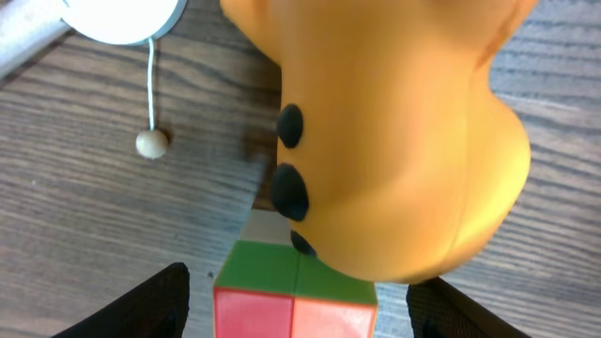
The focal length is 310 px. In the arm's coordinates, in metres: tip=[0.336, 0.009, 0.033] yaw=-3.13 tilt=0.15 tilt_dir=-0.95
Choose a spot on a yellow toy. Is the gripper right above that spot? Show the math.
Yellow toy: pixel (404, 146)
Where the gripper would land: (298, 278)
Offset right in the picture ≈ 0.023 m
Offset up in the picture ≈ 0.049 m
Picture right, in the arm's axes = (cos(yaw), sin(yaw)) = (cos(-3.13), sin(-3.13)) = (-1.000, -0.012)
Picture up, in the arm's axes = (-sin(yaw), cos(yaw)) = (0.012, -1.000)
Move = offset right × picture right + offset up × picture up = 0.023 × (-1.000, -0.012) + 0.049 × (0.012, -1.000) = (-0.022, -0.049) m
Target = tip + move = (0.336, 0.009) + (-0.022, -0.049) = (0.314, -0.040) m
Length of the move = √((-0.022)² + (-0.049)²) = 0.054 m
Lined up (within 0.02 m)? 0.054 ≥ 0.02, so no
